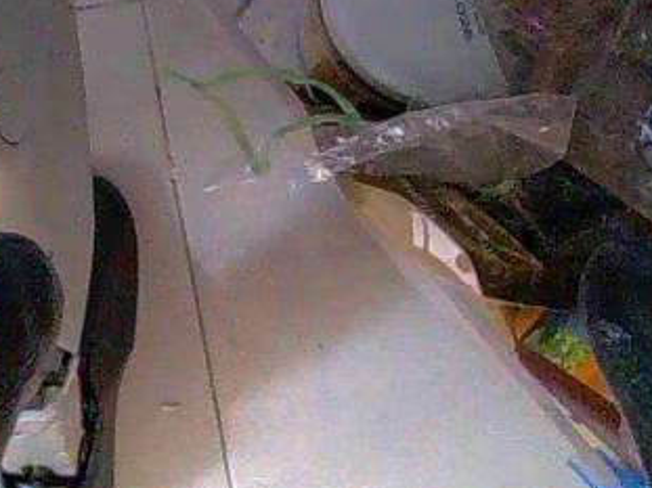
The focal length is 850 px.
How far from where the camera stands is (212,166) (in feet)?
1.790

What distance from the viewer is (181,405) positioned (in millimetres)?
538

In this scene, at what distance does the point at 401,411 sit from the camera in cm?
54.9

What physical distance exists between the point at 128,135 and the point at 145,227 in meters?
0.061

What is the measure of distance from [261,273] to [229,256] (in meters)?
0.023

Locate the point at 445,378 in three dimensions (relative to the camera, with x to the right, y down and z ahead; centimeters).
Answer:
(7.4, 8.3, 54.7)

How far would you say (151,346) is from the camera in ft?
1.766

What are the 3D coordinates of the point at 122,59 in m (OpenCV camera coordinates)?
(-0.133, -0.121, 0.540)

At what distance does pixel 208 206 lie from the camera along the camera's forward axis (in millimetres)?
546

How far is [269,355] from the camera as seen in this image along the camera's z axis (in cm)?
54.6

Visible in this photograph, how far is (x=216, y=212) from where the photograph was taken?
54.6cm

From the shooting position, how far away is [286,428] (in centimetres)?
54.6

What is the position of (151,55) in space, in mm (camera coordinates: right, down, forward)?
(-114, -123, 541)

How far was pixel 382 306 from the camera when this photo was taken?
0.550 m
